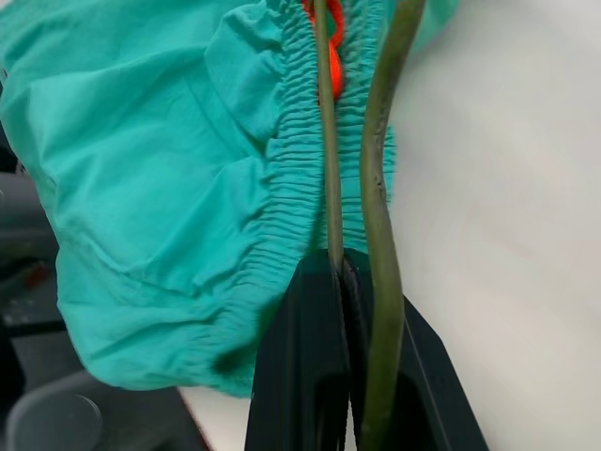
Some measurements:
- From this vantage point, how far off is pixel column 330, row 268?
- Approximately 3 in
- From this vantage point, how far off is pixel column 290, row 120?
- Approximately 4 in
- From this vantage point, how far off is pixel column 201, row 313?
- Approximately 4 in
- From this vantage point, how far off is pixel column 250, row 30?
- Approximately 5 in
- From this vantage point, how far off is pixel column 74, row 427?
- Approximately 11 in
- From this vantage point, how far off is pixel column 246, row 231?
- Approximately 4 in
